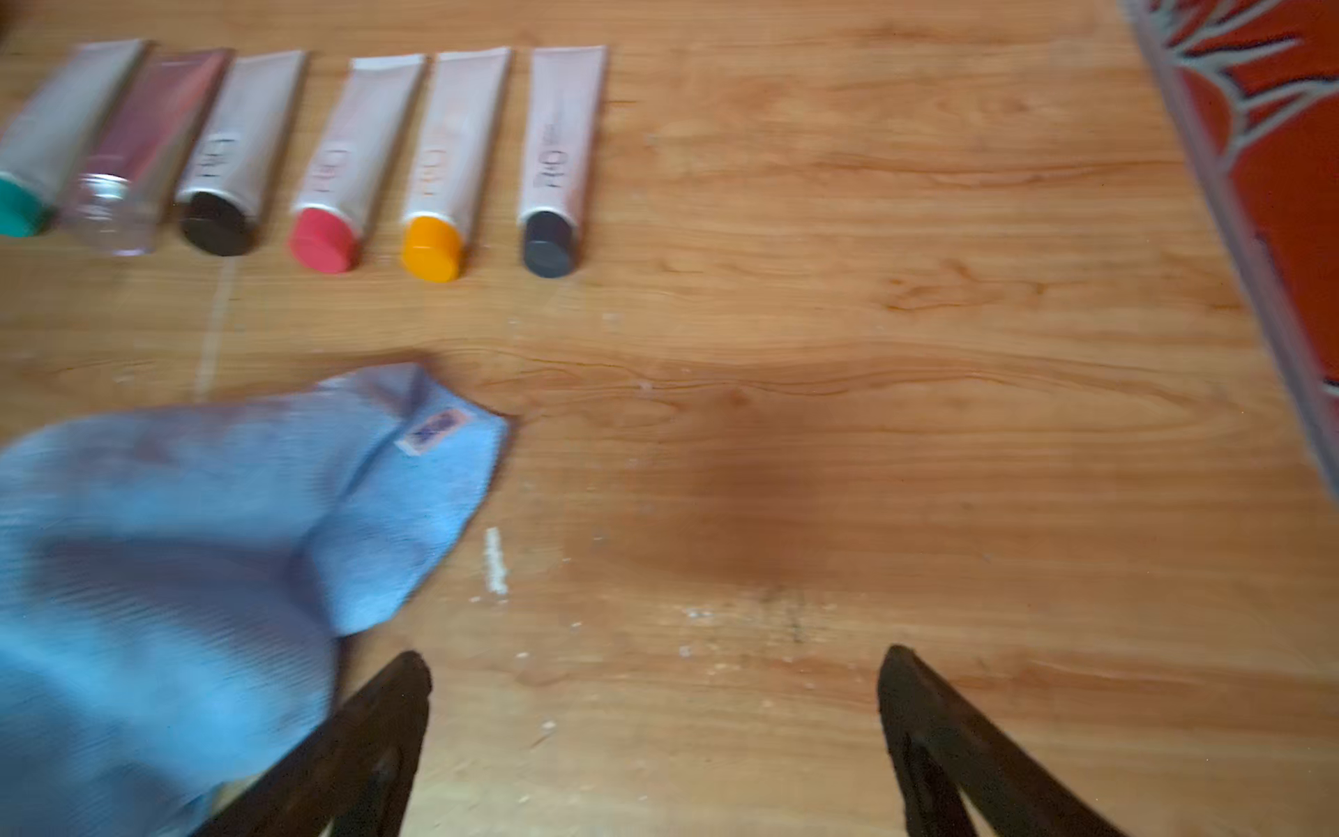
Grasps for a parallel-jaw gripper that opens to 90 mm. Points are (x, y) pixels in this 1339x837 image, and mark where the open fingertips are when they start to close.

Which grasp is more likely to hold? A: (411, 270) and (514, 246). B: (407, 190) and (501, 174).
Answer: B

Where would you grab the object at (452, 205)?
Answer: [[404, 164], [508, 171]]

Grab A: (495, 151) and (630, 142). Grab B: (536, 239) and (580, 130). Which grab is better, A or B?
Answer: A

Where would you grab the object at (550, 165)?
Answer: [[513, 156], [612, 146]]

